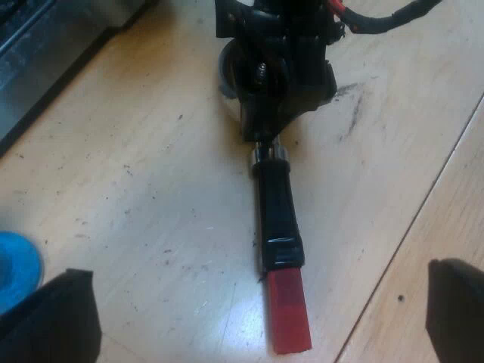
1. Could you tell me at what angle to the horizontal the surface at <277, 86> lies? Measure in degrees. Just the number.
83
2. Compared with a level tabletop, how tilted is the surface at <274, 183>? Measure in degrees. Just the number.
6
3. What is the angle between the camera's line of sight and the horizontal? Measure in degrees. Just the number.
69
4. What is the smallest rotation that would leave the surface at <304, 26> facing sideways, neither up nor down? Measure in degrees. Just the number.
56
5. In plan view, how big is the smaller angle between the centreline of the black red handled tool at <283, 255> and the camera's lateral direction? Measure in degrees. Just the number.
86
